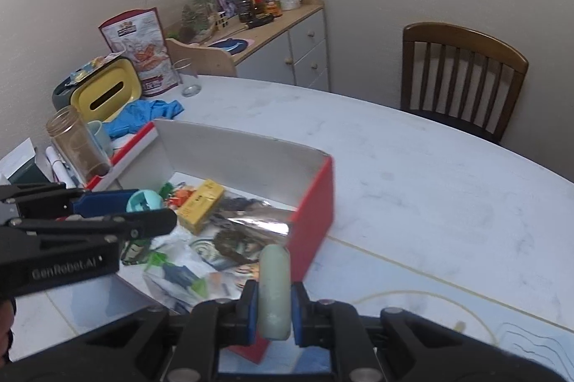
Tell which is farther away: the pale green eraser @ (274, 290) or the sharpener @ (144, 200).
the sharpener
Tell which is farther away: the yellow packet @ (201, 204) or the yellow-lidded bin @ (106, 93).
the yellow-lidded bin
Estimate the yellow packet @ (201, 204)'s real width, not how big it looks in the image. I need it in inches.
about 1.5 in
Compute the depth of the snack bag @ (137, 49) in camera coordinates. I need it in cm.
about 60.5 cm
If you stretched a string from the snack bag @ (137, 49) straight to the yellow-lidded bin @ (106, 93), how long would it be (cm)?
about 13.2 cm
